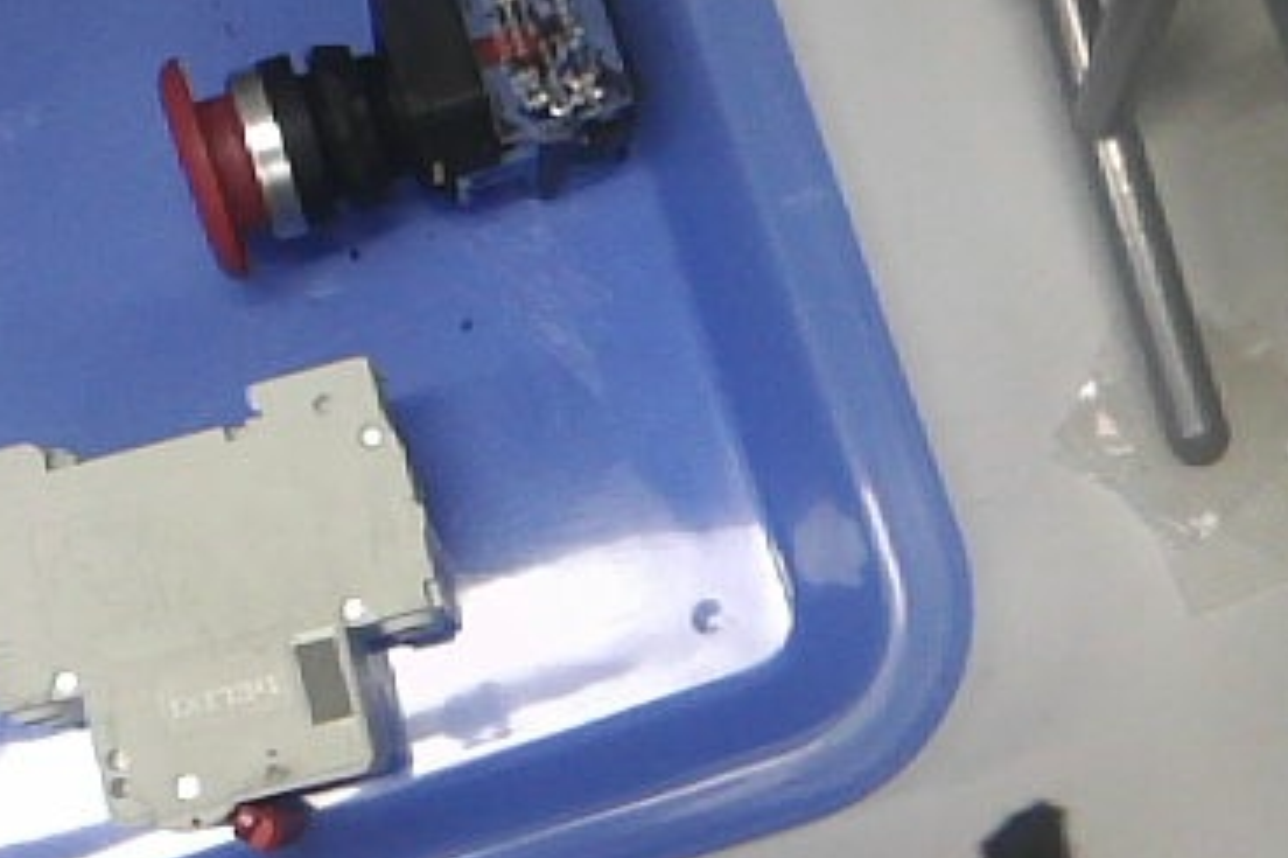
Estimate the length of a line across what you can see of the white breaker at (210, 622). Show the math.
Actual size ≈ 6.8 cm
Opposite edges: (164, 442), (267, 839)
Size in pixels = √((267 - 164)² + (839 - 442)²) = 410 px
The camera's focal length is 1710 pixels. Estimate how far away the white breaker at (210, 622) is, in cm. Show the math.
Distance = focal length · actual size / size in pixels = 1710 · 6.8 / 410 = 28.4 cm
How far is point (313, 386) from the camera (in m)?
0.282
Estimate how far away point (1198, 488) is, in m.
0.308
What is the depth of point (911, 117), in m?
0.320
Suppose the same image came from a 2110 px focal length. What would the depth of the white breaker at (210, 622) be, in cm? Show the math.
Distance = focal length · actual size / size in pixels = 2110 · 6.8 / 410 = 35.0 cm
